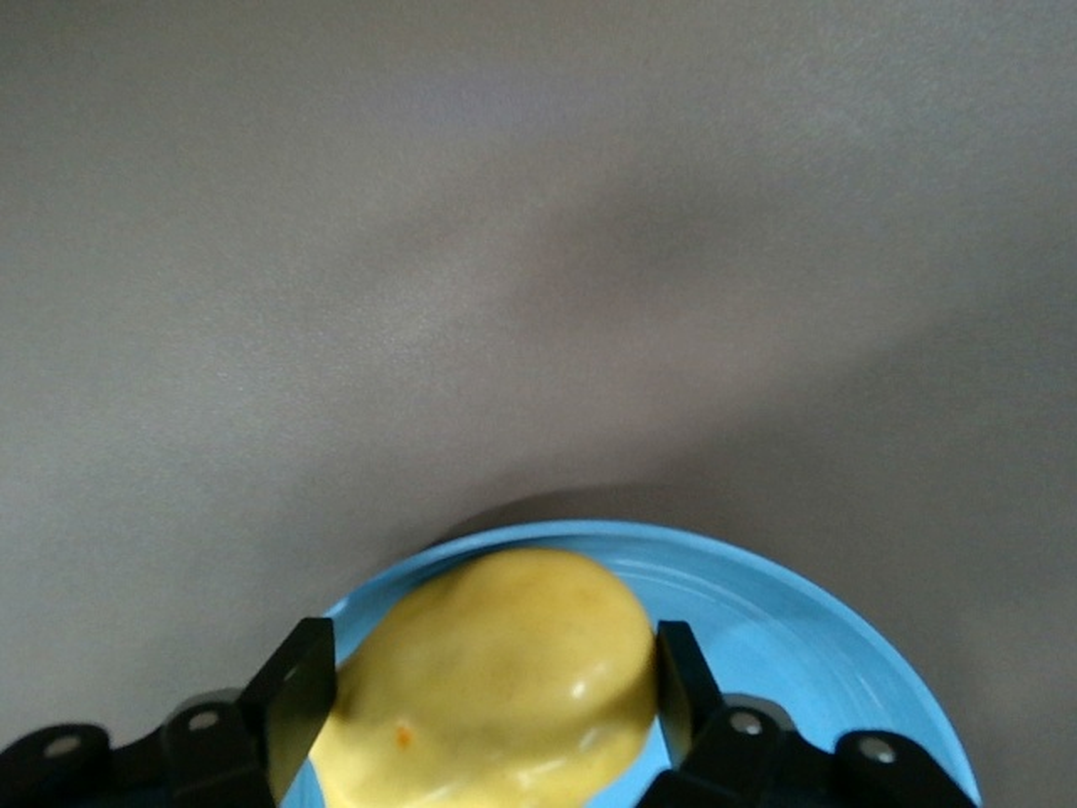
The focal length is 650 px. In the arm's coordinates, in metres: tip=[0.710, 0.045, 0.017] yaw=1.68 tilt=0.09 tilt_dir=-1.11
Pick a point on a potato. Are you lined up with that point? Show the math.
Potato: at (498, 680)
Spot straight below the gripper: (499, 643)
Gap right in the picture ≈ 0.004 m
Gap up in the picture ≈ 0.008 m (as if seen from straight overhead; perspective puts the point's pixel below the landing spot)
Picture right, in the arm's axes = (cos(yaw), sin(yaw)) = (cos(1.68), sin(1.68)) = (-0.109, 0.994)
Picture up, in the arm's axes = (-sin(yaw), cos(yaw)) = (-0.994, -0.109)
Move = gap right · picture right + gap up · picture up = 0.004 · (-0.109, 0.994) + 0.008 · (-0.994, -0.109) = (-0.008, 0.003) m
New position = tip + move = (0.710, 0.045) + (-0.008, 0.003) = (0.702, 0.048) m
Length of the move = √((-0.008)² + 0.003²) = 0.009 m
Lined up (within 0.02 m)? 0.009 < 0.02, so yes
